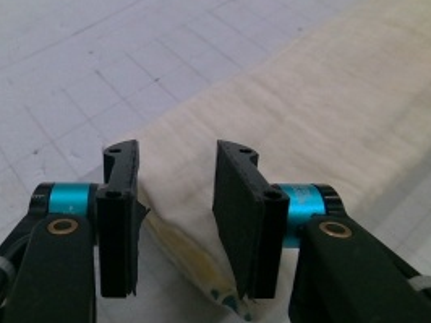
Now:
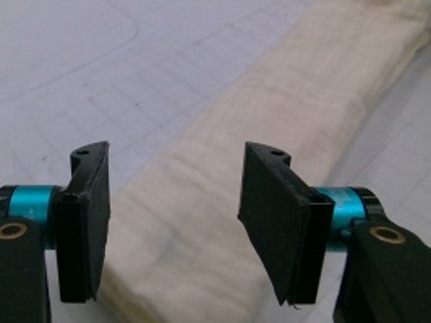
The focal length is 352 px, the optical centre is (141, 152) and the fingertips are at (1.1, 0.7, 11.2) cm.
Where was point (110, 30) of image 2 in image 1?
out of view
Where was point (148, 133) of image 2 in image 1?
[171, 119]
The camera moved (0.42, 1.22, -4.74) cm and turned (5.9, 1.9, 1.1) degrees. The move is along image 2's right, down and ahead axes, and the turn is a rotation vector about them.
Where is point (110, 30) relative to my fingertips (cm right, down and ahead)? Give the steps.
Match in image 1: out of view, so can't triangulate
Depth by eye ≈ 27.8 cm
Right of the camera = (x - centre x) × depth / focal length = (110 - 141) × 27.8 / 352 = -2.4 cm
Down from the camera = (y - centre y) × depth / focal length = (30 - 152) × 27.8 / 352 = -9.6 cm
Offset = (right, down, depth) - fingertips = (-2.4, -9.6, 27.8) - (1.1, 0.7, 11.2) = (-3.5, -10.3, 16.6) cm
Between the fingers? no
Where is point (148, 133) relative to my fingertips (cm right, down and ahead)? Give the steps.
Match in image 1: (171, 119)
Lens distortion: small
With the camera's turn undone = (171, 119) rotated by (-5.9, -1.9, -1.1) degrees = (159, 155)
Disparity in y = 155 - 133 = 22 px
Pixels from centre = 155 - 152 = 3 px
Depth = (focal length × move down - pixels from centre × move ahead) / disparity = (352 × 1.22 - 3 × (-4.74)) / 22 = (429.44 - (-14.22)) / 22 = 443.66 / 22 = 20.2 cm
Right of the camera = (x - centre x) × depth / focal length = (148 - 141) × 20.2 / 352 = 0.4 cm
Down from the camera = (y - centre y) × depth / focal length = (133 - 152) × 20.2 / 352 = -1.1 cm
Offset = (right, down, depth) - fingertips = (0.4, -1.1, 20.2) - (1.1, 0.7, 11.2) = (-0.7, -1.8, 9.0) cm
Between the fingers? no
